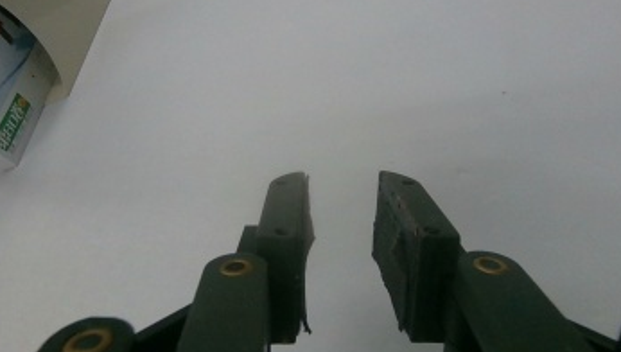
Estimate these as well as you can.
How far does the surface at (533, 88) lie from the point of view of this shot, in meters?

Around 0.164 meters.

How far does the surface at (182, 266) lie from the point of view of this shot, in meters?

Around 0.188 meters.

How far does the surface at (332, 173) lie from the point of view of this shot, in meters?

Around 0.181 meters.

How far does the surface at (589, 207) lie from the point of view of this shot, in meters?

Around 0.134 meters.

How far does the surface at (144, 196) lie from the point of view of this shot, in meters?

Around 0.222 meters.

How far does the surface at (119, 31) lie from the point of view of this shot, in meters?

Around 0.342 meters.

